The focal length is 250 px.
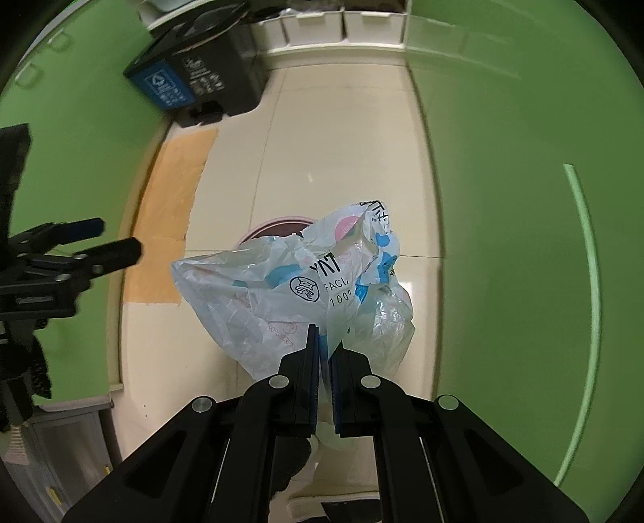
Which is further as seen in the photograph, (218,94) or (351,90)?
(351,90)

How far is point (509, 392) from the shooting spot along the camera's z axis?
19.4cm

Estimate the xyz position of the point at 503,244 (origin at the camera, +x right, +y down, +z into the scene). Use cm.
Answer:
(22.3, -3.5, 24.9)

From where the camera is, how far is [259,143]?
646mm

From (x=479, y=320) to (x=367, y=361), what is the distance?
0.302 metres

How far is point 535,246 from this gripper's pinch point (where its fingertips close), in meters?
0.226

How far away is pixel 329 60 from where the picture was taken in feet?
2.249

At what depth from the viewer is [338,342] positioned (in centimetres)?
10.9

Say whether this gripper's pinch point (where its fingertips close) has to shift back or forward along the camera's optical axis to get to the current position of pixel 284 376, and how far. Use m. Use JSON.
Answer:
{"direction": "back", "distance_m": 0.050}

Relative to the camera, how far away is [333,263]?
12.0 cm

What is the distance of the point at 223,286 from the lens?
12.7cm

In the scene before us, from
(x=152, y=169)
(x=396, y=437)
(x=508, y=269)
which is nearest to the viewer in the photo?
(x=396, y=437)

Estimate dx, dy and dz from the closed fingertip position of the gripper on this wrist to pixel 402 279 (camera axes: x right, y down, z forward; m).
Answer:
(0.172, -0.022, 0.403)

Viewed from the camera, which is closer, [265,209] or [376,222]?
[376,222]

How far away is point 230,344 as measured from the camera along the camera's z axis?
0.419ft

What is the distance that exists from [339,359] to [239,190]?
0.633m

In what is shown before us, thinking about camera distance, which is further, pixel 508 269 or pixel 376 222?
pixel 508 269

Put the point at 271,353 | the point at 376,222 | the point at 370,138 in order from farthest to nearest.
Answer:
1. the point at 370,138
2. the point at 376,222
3. the point at 271,353

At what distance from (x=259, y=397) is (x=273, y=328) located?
0.187 feet

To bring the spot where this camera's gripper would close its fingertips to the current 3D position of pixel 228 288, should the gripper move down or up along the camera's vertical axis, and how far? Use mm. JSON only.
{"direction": "up", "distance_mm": 28}

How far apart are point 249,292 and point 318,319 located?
4.1 centimetres

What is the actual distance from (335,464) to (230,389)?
1.048ft

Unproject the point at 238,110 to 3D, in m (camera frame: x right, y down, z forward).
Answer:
(-0.292, -0.553, 0.671)

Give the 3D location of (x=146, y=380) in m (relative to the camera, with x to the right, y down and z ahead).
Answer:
(-0.543, 0.329, 0.559)

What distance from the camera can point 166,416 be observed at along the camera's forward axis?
1.751 ft

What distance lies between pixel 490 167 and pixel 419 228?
290 mm

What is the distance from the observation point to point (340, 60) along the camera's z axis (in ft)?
2.241
